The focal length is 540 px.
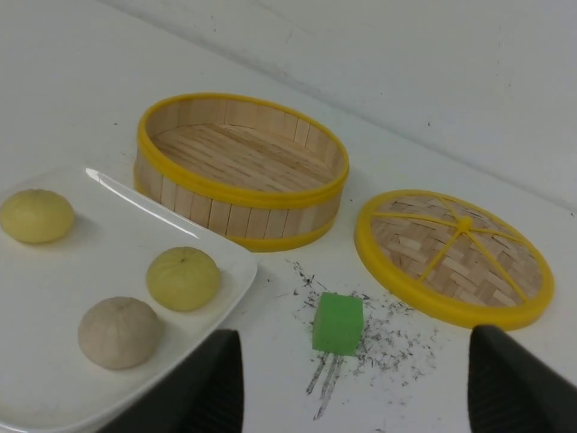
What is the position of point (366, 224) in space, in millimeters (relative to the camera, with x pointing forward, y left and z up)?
(581, -84, -9)

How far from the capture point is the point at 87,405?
1.174ft

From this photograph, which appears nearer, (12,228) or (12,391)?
(12,391)

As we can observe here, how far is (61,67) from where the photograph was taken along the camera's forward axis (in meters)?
0.796

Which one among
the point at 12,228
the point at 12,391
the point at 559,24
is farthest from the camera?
the point at 559,24

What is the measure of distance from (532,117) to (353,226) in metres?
0.338

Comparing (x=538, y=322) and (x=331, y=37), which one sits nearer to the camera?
(x=538, y=322)

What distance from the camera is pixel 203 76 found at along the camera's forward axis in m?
0.886

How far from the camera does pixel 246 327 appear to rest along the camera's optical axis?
17.67 inches

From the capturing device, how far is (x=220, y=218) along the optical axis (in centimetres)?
51.2

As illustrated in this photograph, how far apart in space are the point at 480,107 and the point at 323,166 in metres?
0.294

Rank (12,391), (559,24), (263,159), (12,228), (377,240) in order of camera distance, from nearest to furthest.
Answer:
(12,391) → (12,228) → (377,240) → (263,159) → (559,24)

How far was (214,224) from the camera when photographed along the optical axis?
516 mm

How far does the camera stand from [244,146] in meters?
0.639

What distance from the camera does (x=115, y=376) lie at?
0.379 m

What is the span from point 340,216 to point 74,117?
34.1 cm

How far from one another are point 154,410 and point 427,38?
77.5 cm

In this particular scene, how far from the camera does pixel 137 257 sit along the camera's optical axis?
0.483m

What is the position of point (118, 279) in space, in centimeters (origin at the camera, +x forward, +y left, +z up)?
(45.7, 13.7, -5.1)

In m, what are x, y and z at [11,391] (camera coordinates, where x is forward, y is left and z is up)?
(0.357, 0.173, -0.110)

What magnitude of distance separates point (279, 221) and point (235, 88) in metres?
0.412

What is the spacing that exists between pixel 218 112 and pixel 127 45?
345 mm

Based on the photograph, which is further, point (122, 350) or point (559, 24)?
point (559, 24)
